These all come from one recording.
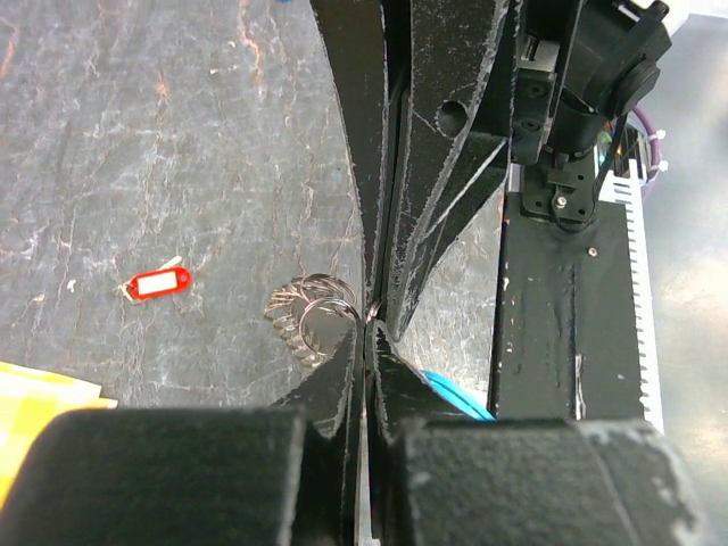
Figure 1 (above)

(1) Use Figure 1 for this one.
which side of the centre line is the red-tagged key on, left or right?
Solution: Left
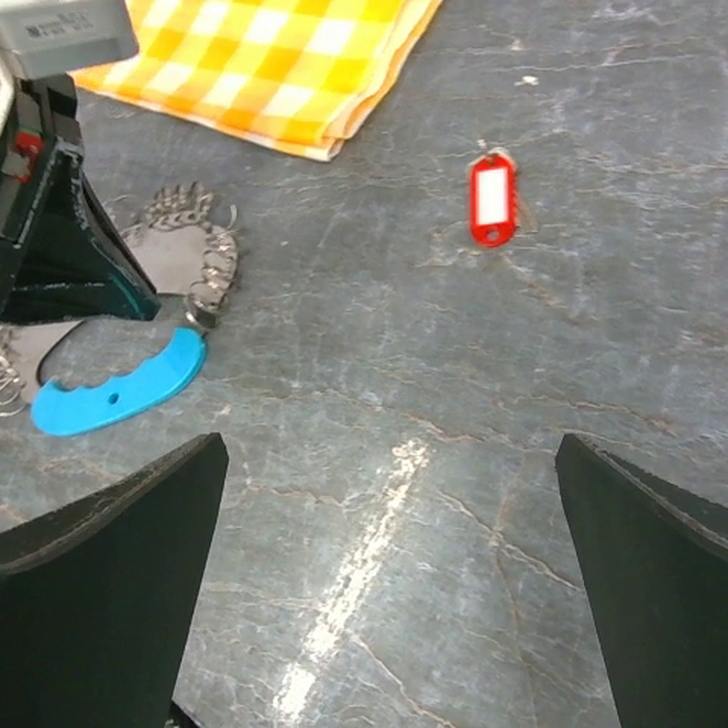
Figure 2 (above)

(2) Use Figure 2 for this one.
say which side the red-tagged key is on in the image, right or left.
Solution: Right
